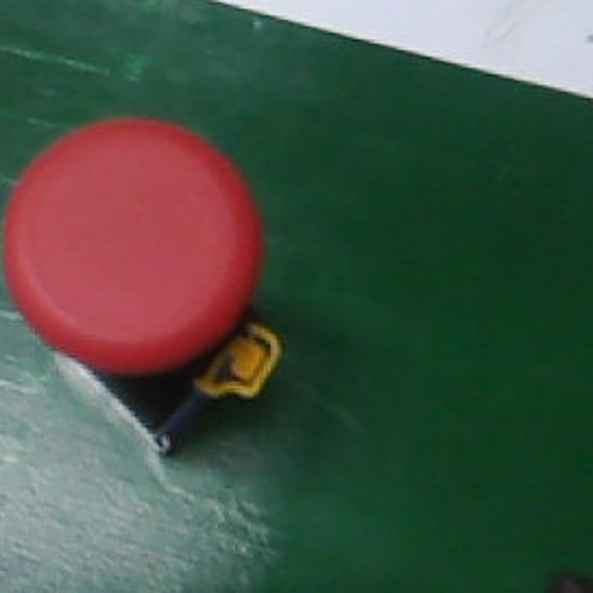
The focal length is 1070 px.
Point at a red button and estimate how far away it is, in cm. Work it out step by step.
Position in the image: (131, 223)
Endpoints: (5, 246), (260, 246)
Span in pixels = 260 − 5 = 255 px
True span ≈ 3.8 cm
Depth = focal length × true span / span in pixels = 1070 × 3.8 / 255 = 15.9 cm
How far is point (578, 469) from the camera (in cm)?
22.2
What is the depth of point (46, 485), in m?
0.222
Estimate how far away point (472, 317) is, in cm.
22.9
